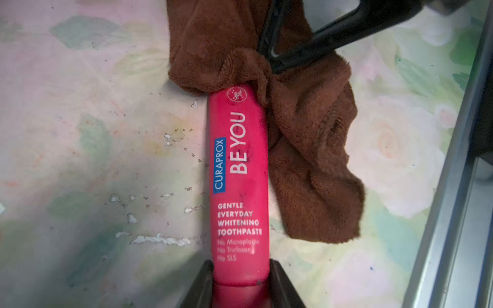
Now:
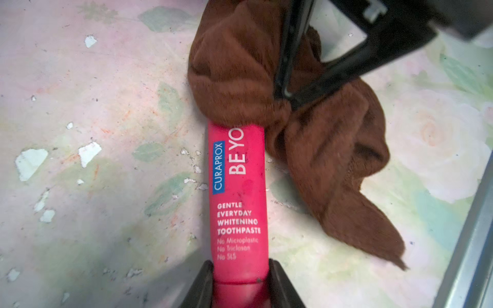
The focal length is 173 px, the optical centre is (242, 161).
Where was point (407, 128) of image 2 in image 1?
[365, 141]
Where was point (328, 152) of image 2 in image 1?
moved
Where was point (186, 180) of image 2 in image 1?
[117, 234]
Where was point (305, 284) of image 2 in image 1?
out of view
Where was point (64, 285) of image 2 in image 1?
out of view
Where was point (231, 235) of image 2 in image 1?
moved
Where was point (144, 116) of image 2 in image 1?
[62, 160]
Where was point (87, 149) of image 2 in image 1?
out of view
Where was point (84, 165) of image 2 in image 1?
out of view
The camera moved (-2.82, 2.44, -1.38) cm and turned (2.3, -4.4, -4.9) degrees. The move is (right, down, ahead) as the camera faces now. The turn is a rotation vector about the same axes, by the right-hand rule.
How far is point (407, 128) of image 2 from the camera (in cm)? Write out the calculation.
In image 1: (365, 141)
Lens distortion: small
Corrected for the turn = (365, 141) rotated by (-2.3, 4.4, 4.9) degrees = (387, 159)
Shift in y = 159 - 128 = 31 px
Pixels from centre = 159 - 161 = -2 px
Depth = (focal length * move down - pixels from centre * move ahead) / shift = (173 * 2.44 - (-2) * (-1.38)) / 31 = (422.12 - 2.76) / 31 = 419.36 / 31 = 13.5 cm
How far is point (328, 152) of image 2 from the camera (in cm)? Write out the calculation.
In image 1: it moved, so can't triangulate
Estimated depth ~ 9.9 cm
